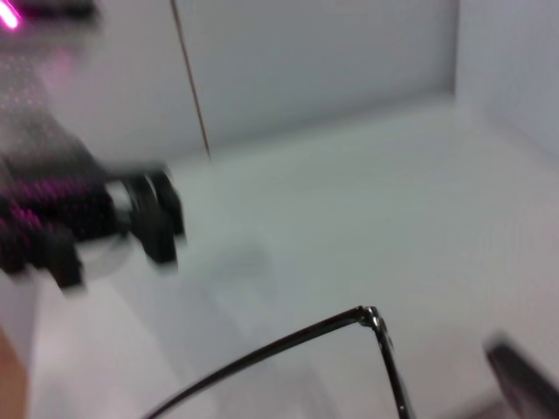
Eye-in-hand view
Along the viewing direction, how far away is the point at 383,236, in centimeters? Estimated at 58.8 cm.
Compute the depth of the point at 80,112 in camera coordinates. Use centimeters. Around 73.6 cm.
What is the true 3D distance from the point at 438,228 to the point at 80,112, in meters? They're about 0.501 m apart.
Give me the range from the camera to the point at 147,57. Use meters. 0.729 m or so.
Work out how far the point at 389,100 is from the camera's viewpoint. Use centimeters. It's roughly 89.2 cm from the lens.
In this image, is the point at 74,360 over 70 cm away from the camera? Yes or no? no
